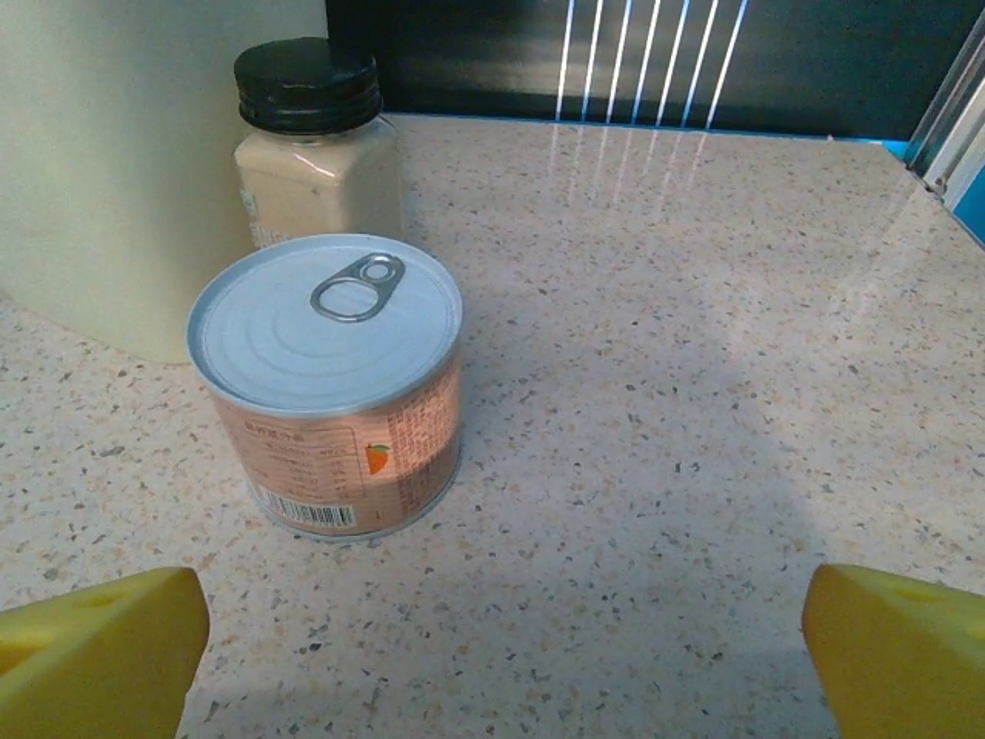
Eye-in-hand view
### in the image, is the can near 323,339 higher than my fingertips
yes

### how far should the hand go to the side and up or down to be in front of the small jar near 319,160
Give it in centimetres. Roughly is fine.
5 to the left, 5 up

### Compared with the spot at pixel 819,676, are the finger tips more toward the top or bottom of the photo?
top

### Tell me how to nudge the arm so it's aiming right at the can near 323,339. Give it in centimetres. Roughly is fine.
5 to the left, 1 up

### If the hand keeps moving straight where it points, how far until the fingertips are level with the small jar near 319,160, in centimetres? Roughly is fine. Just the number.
12

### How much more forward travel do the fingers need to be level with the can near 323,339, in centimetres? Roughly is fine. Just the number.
8

